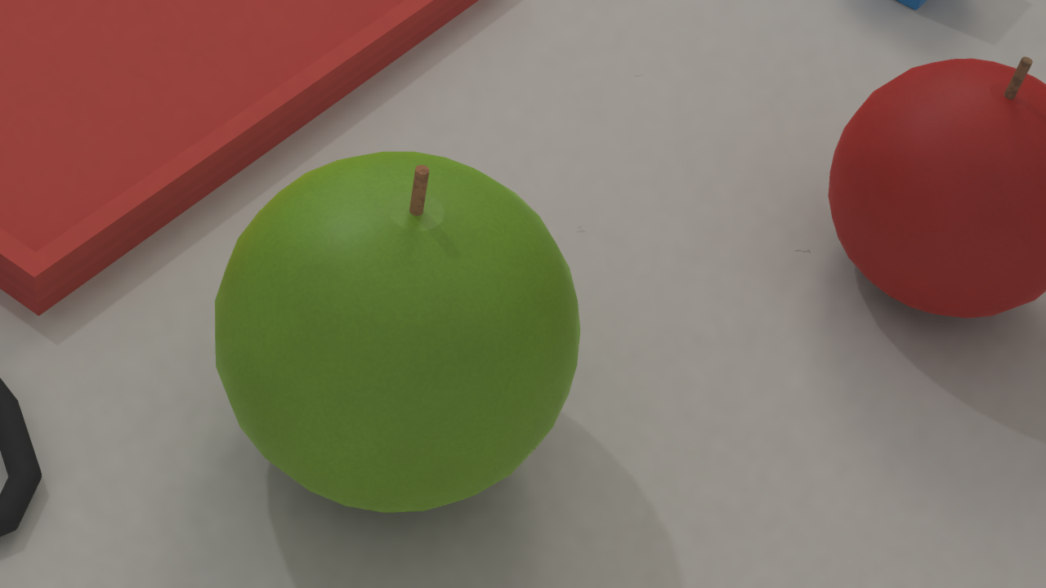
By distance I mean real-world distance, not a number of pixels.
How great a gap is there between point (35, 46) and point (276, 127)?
68mm

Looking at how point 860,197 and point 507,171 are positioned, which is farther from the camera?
point 507,171

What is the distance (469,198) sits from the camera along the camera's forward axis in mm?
276

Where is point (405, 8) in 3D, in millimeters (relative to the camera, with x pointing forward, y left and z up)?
(398, 31, 76)

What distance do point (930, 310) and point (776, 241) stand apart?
0.044 metres

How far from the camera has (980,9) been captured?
464 millimetres

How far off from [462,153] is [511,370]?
0.125 m

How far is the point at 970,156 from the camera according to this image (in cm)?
32.8

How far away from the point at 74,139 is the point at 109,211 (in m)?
0.036

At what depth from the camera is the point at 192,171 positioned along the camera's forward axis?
0.345 meters

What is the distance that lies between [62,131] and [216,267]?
5.5 centimetres

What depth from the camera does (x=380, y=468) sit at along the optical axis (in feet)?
0.877

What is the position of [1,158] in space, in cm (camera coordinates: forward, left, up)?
(34.9, 12.2, 3.2)

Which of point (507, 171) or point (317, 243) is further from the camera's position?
point (507, 171)

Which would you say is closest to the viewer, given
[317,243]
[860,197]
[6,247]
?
[317,243]

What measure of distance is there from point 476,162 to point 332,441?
0.131 metres

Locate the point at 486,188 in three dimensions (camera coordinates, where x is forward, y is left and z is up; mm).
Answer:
(282, 7, 20)

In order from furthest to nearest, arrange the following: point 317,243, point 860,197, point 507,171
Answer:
point 507,171, point 860,197, point 317,243

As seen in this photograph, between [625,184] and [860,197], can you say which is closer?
[860,197]

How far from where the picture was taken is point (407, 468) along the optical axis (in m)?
0.267

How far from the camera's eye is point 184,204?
350mm

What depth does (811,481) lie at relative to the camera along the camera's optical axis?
32.6cm

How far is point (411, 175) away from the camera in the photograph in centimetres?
27.7
